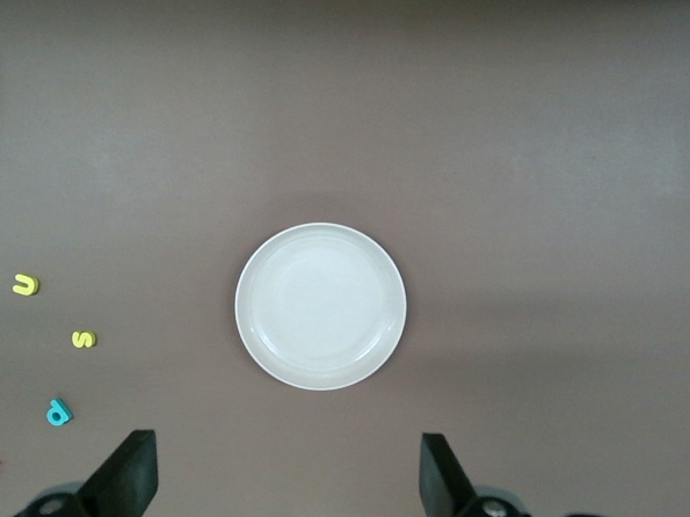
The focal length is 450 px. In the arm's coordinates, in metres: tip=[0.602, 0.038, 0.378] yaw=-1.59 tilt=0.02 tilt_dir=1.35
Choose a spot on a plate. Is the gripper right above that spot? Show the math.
Plate: at (320, 304)
Spot straight below the gripper: (315, 294)
Error right in the picture ≈ 0.006 m
Error up in the picture ≈ -0.011 m
Picture right, in the arm's axes = (cos(yaw), sin(yaw)) = (cos(-1.59), sin(-1.59)) = (-0.019, -1.000)
Picture up, in the arm's axes = (-sin(yaw), cos(yaw)) = (1.000, -0.019)
Move = error right × picture right + error up × picture up = 0.006 × (-0.019, -1.000) + (-0.011) × (1.000, -0.019) = (-0.011, -0.006) m
New position = tip + move = (0.602, 0.038) + (-0.011, -0.006) = (0.591, 0.032) m
Length of the move = √((-0.011)² + (-0.006)²) = 0.013 m
Lined up (within 0.02 m)? 0.013 < 0.02, so yes
